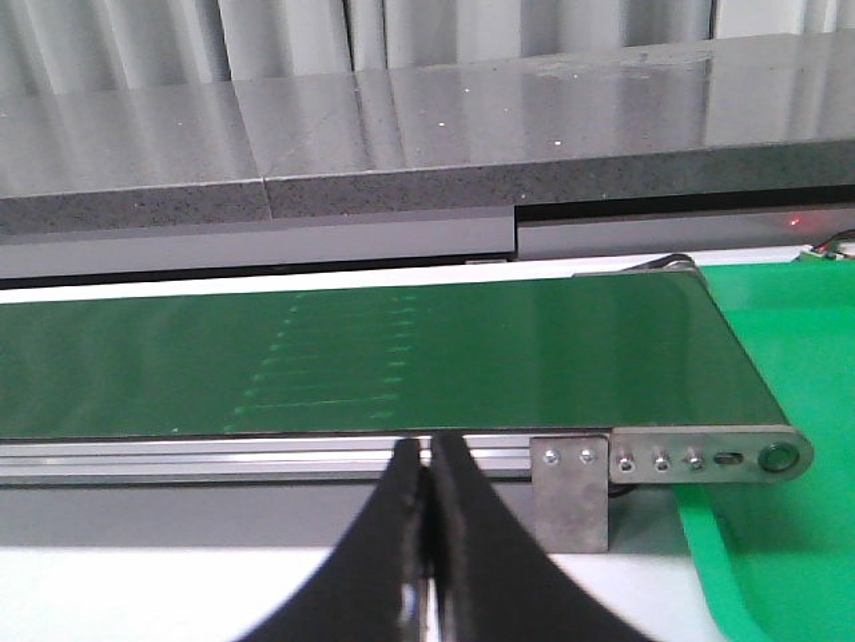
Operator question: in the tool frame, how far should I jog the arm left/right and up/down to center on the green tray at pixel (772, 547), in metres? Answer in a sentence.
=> The alignment correction needed for the green tray at pixel (772, 547) in the gripper's own frame is 0.158 m to the right and 0.139 m down.
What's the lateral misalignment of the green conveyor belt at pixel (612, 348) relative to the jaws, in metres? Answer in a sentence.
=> The horizontal offset in the image from the tool tip to the green conveyor belt at pixel (612, 348) is 0.097 m to the right.
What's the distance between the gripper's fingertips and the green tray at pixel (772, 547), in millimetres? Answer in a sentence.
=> The green tray at pixel (772, 547) lies roughly 255 mm from the fingertips.
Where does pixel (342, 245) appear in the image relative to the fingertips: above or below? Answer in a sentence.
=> Pixel (342, 245) appears above the fingertips in the image.
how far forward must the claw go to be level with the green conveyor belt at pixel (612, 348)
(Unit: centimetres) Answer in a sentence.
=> The along-axis distance from the fingertips to the green conveyor belt at pixel (612, 348) works out to 21.4 cm.
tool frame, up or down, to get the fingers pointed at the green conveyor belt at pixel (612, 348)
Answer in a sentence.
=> In the gripper's frame, the vertical direction toward the green conveyor belt at pixel (612, 348) is down.
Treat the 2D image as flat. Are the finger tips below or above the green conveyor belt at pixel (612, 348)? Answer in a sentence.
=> The finger tips appear below the green conveyor belt at pixel (612, 348) in the 2D image.
